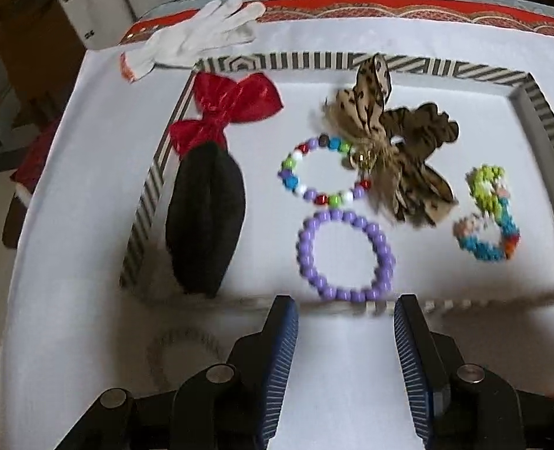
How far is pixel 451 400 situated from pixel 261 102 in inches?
11.16

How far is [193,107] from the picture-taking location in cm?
31.3

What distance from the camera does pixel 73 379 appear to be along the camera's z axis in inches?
8.81

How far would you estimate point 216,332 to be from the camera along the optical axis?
22.9cm

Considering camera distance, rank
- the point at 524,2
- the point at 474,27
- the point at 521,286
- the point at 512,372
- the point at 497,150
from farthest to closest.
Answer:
the point at 524,2
the point at 474,27
the point at 497,150
the point at 521,286
the point at 512,372

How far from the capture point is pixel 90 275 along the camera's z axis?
10.36 inches

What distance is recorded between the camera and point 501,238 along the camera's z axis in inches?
9.03

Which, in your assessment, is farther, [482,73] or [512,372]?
[482,73]

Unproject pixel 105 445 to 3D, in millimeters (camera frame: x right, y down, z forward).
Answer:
(-38, 45, 59)

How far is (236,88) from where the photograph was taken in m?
0.30

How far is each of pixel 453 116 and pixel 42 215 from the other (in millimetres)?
404

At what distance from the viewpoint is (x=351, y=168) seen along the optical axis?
276 mm

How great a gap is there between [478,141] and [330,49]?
7.55 inches

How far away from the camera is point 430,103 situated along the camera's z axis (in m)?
0.28

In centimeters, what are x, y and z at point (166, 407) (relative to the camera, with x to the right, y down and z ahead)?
(-2.9, 4.4, 7.7)

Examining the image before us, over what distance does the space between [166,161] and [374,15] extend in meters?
0.32

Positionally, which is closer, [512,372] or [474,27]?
[512,372]

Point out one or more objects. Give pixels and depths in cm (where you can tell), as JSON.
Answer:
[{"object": "purple bead bracelet", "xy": [346, 257]}, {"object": "bright knotted bracelet", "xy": [489, 212]}, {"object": "red bow", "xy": [230, 107], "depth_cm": 30.3}, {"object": "multicolour bead bracelet", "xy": [324, 171]}, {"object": "leopard bow", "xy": [394, 160], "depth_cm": 24.6}, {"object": "white glove", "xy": [194, 36], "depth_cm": 39.3}]
